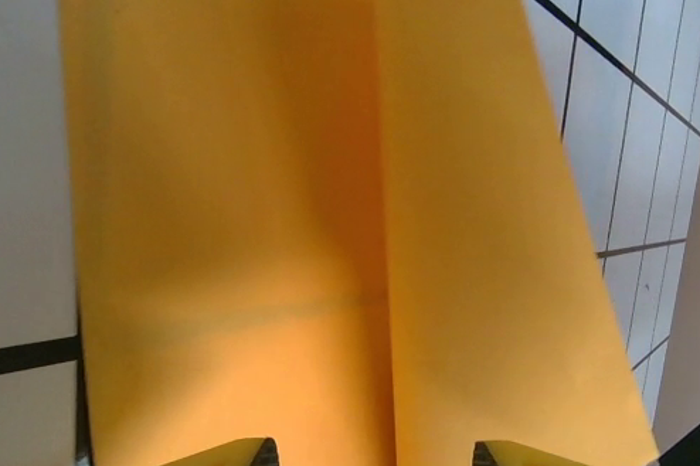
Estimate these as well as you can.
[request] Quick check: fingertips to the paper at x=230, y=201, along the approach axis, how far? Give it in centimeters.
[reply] ~3.2cm
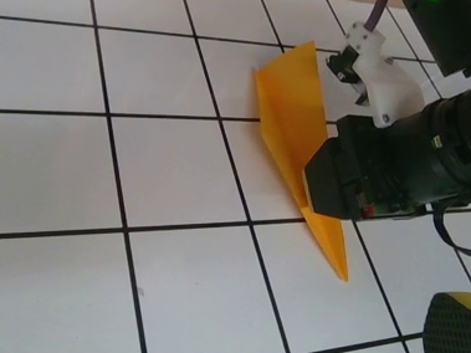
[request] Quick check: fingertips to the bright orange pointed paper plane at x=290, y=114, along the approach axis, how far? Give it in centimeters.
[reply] ~32.6cm
